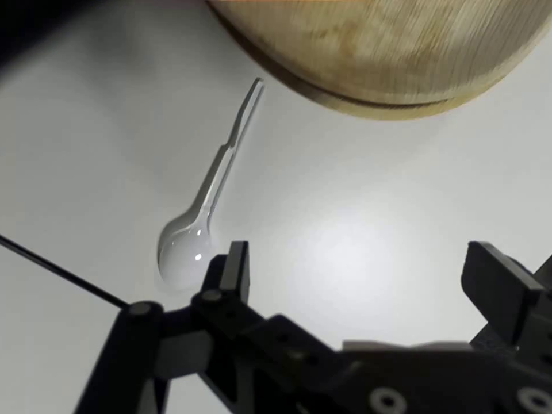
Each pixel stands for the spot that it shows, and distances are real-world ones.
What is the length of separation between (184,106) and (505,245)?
292 mm

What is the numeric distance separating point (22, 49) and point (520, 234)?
401mm

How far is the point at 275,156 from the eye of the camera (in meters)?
0.287

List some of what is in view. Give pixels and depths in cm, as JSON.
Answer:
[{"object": "white spoon", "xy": [214, 187], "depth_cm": 28.6}]

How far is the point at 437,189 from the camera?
1.038 feet

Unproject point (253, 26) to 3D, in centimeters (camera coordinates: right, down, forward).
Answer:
(-1.1, -9.3, 20.3)

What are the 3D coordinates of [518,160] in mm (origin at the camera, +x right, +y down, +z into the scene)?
(198, -38, 321)

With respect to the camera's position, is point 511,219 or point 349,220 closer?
point 349,220

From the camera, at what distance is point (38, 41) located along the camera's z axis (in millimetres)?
242

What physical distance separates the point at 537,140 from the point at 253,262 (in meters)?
0.249

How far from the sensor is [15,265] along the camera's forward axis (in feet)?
0.920

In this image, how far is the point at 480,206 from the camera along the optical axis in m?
0.328

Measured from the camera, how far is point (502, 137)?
12.29 inches

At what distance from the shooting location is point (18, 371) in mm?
305

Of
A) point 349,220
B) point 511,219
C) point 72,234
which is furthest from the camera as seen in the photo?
point 511,219

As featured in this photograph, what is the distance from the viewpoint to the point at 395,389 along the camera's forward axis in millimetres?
73

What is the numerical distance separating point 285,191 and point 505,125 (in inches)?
7.15

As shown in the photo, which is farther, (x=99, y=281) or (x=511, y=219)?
(x=511, y=219)
